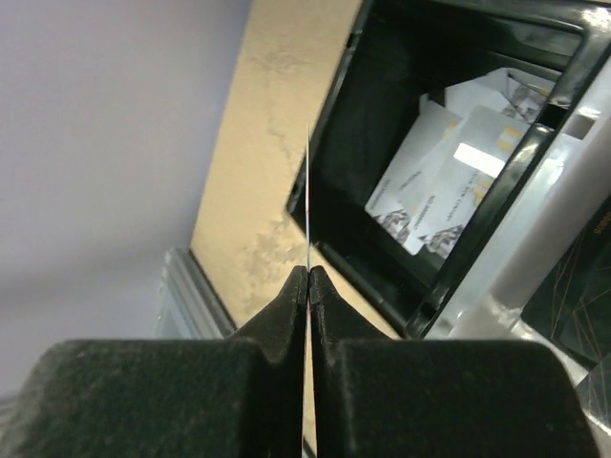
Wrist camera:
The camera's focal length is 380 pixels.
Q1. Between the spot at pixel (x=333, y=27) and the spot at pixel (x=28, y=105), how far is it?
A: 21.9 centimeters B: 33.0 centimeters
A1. B: 33.0 centimeters

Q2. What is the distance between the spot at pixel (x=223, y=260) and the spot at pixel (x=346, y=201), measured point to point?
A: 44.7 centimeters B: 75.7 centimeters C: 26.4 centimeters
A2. C: 26.4 centimeters

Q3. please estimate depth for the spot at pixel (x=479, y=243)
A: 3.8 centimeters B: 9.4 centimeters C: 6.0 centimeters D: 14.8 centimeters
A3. D: 14.8 centimeters

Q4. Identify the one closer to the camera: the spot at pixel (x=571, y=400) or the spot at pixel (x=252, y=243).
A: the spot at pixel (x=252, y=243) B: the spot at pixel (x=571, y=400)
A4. B: the spot at pixel (x=571, y=400)

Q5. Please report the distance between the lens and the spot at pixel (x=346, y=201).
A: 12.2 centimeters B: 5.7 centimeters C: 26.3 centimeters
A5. C: 26.3 centimeters

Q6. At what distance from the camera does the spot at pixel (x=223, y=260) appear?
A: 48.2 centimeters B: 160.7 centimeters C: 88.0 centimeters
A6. A: 48.2 centimeters

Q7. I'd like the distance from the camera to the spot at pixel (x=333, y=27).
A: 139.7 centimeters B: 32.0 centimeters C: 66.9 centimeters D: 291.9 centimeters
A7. B: 32.0 centimeters

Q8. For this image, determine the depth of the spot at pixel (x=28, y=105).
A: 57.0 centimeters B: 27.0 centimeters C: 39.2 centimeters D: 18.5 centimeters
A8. C: 39.2 centimeters

